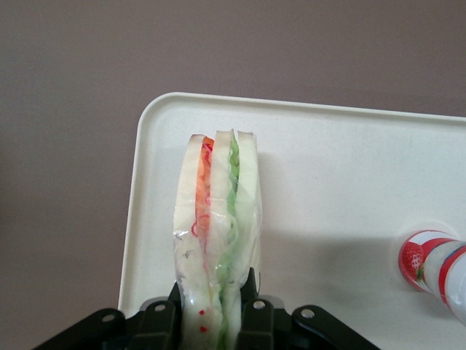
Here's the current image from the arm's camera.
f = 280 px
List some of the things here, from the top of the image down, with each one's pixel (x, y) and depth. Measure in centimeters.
white tray: [343, 189]; 23.8 cm
red and white bottle: [433, 262]; 18.7 cm

